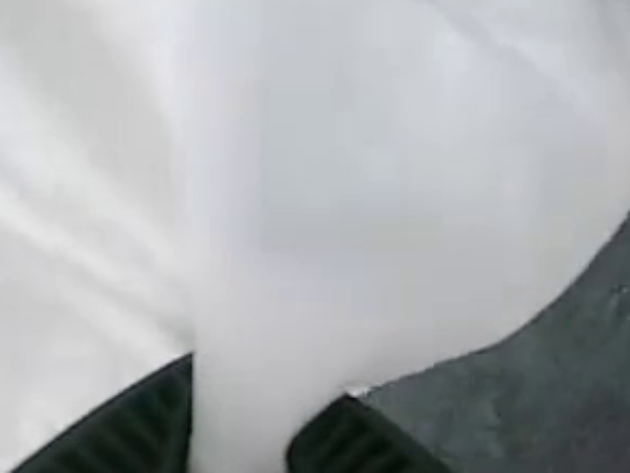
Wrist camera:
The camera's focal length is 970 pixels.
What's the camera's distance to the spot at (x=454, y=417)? 262 mm
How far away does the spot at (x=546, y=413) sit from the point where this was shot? 266 mm
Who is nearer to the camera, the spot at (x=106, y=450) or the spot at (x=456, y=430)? the spot at (x=106, y=450)
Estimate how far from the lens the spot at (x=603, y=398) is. 269 mm
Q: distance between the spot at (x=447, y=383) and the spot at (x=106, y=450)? 163 mm
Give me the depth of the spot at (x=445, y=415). 261 mm
